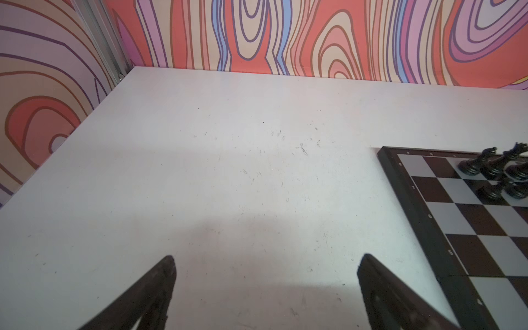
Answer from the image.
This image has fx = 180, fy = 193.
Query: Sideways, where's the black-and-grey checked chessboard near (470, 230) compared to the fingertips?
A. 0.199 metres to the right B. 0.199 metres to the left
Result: A
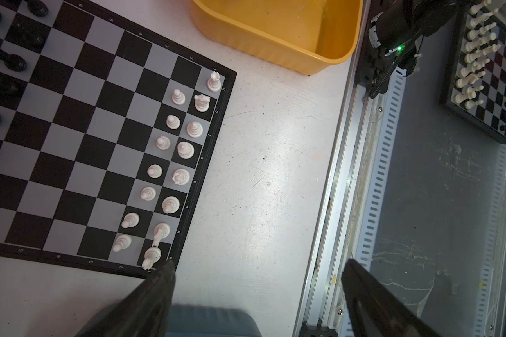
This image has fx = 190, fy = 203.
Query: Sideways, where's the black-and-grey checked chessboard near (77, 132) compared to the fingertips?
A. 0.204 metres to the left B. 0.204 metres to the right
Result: A
